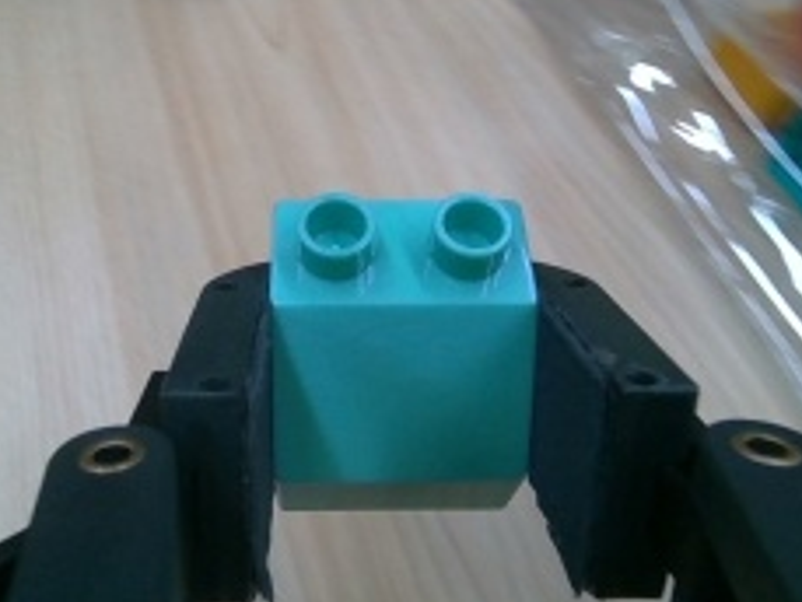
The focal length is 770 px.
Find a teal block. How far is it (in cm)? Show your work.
Location: (401, 278)
Edges: (402, 201), (402, 505)
Apparent size = 505 - 201 = 304 px
True size ≈ 3.9 cm
Depth = focal length * true size / apparent size = 770 * 3.9 / 304 = 9.9 cm
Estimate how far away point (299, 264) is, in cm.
9.3
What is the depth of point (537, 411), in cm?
8.9
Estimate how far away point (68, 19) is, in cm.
26.5
